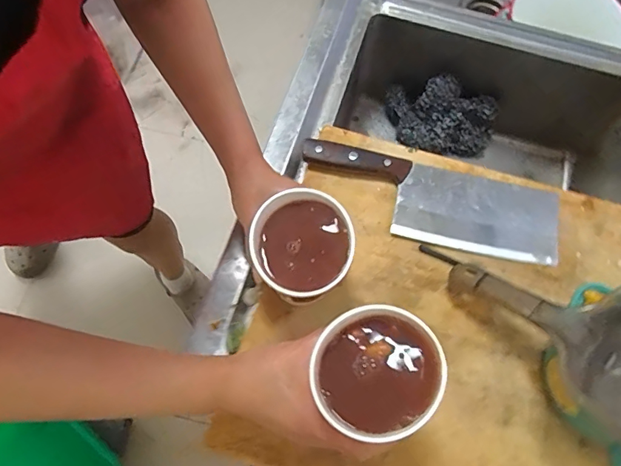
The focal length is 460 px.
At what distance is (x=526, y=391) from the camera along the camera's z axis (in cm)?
45.6

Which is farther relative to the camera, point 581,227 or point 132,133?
point 132,133

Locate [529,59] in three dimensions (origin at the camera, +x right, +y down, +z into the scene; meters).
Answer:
(0.318, -0.251, 0.665)

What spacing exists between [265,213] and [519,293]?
0.827 feet

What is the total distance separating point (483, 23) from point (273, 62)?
1.303 metres

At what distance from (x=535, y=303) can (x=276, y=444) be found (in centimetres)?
27.4

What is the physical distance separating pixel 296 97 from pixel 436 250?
0.877 feet

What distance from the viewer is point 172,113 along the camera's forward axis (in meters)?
1.459

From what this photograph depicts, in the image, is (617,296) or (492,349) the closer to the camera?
(617,296)

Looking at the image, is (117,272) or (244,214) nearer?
(244,214)

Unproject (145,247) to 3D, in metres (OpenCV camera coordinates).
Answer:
(-0.359, 0.032, 0.998)

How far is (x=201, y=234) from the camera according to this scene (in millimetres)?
1446

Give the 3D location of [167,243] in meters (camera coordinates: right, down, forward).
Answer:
(-0.319, 0.024, 1.025)

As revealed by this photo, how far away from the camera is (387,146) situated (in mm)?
560

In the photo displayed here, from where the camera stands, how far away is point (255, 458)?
16.76 inches

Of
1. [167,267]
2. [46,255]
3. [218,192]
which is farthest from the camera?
[218,192]

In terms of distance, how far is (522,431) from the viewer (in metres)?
0.442

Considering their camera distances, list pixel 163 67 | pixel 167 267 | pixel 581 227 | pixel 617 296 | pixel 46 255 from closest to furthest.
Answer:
pixel 617 296 → pixel 163 67 → pixel 581 227 → pixel 167 267 → pixel 46 255

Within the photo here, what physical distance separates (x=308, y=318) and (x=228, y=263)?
0.110 metres

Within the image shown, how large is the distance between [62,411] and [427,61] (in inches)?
26.27

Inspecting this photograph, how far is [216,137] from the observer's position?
0.463 m

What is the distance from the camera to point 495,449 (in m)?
0.434

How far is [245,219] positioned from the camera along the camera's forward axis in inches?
17.09
